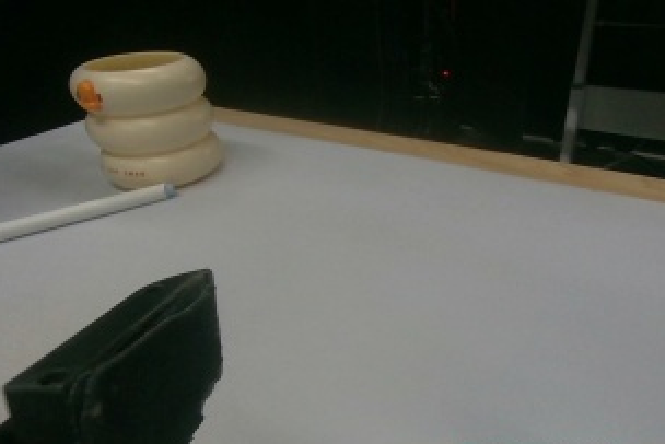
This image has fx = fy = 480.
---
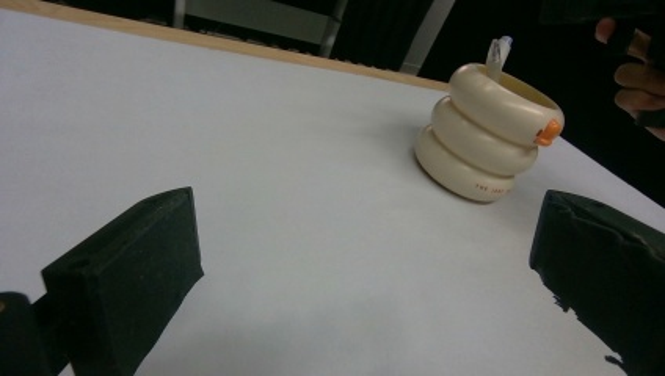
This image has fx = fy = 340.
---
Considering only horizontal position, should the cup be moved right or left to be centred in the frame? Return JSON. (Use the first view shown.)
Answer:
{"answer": "right"}
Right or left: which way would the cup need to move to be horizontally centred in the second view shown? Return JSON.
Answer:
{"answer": "left"}
